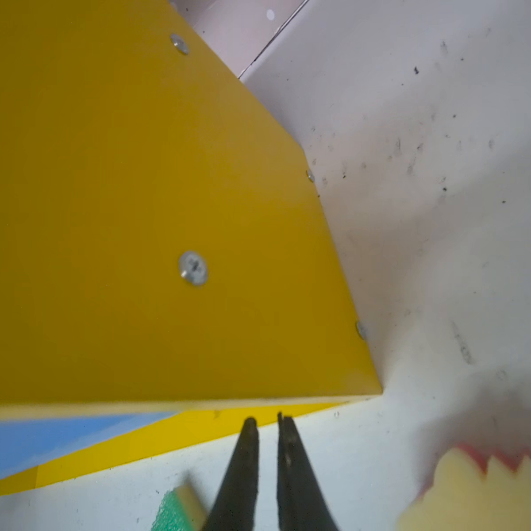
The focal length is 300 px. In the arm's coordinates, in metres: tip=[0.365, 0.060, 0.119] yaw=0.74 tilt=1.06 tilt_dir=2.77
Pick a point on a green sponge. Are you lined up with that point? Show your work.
Green sponge: at (176, 513)
Where the gripper would land if it went straight down: (386, 424)
Offset right in the picture ≈ -0.164 m
Offset up in the picture ≈ -0.061 m
Picture right, in the arm's axes = (cos(yaw), sin(yaw)) = (cos(0.74), sin(0.74)) = (0.738, 0.674)
Picture up, in the arm's axes = (-sin(yaw), cos(yaw)) = (-0.674, 0.738)
Move = offset right × picture right + offset up × picture up = -0.164 × (0.738, 0.674) + (-0.061) × (-0.674, 0.738) = (-0.080, -0.156) m
Goal = tip + move = (0.365, 0.060) + (-0.080, -0.156) = (0.285, -0.096) m
Length of the move = √((-0.080)² + (-0.156)²) = 0.175 m
Lined up (within 0.02 m)? 0.175 ≥ 0.02, so no
